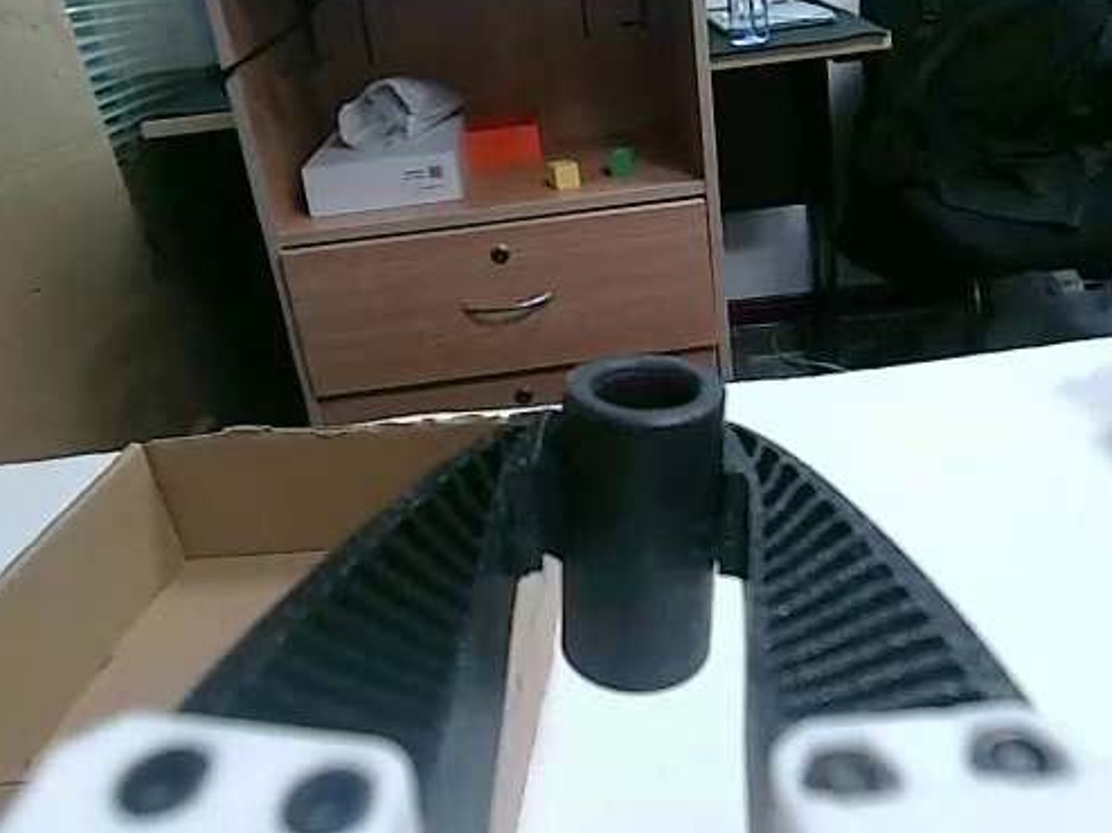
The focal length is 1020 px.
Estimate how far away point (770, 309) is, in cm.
162.0
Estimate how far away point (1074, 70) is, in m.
1.386
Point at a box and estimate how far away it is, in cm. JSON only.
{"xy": [419, 172], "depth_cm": 101.8}
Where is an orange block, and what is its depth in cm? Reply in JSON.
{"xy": [500, 138], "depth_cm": 111.5}
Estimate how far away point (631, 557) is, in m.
0.131
